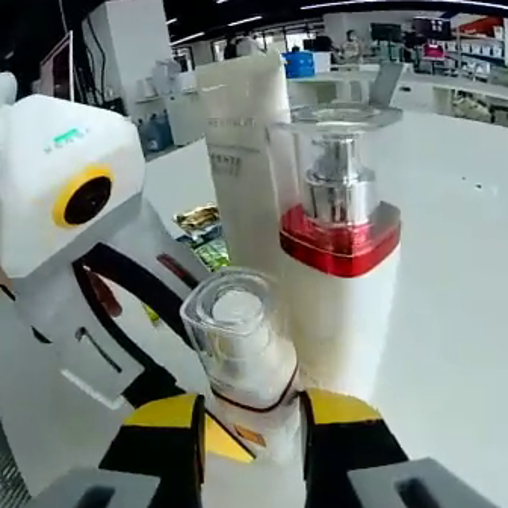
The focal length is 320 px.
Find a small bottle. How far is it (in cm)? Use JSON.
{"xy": [233, 318], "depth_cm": 9.1}
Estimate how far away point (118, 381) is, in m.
0.121
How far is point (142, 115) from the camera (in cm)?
399.9
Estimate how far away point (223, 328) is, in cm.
8.9
